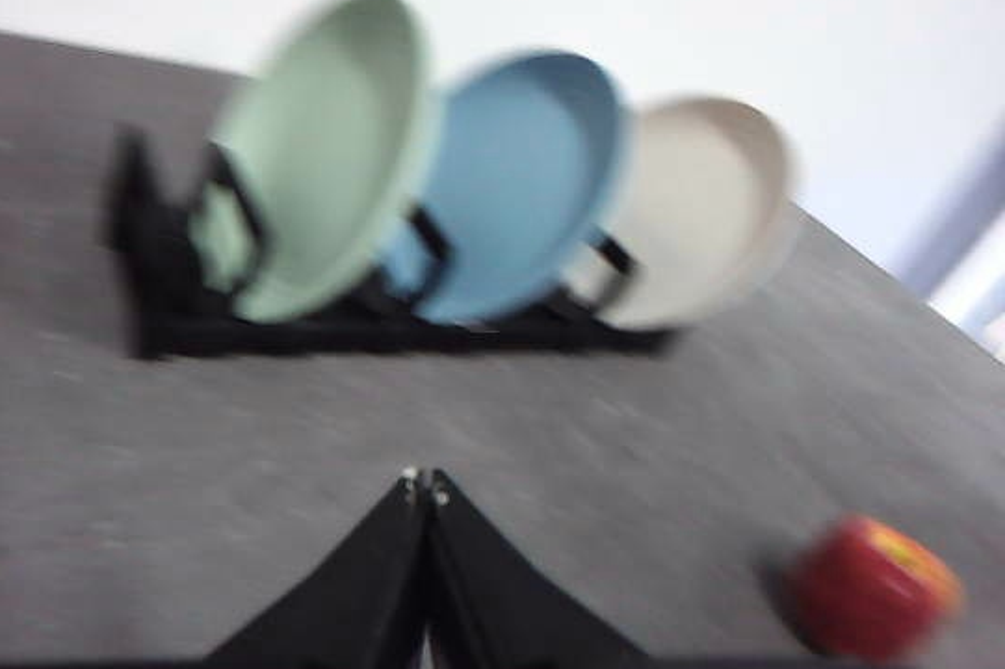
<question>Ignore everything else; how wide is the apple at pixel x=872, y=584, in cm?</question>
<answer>7.5 cm</answer>
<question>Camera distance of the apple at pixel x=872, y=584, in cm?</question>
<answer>41.7 cm</answer>
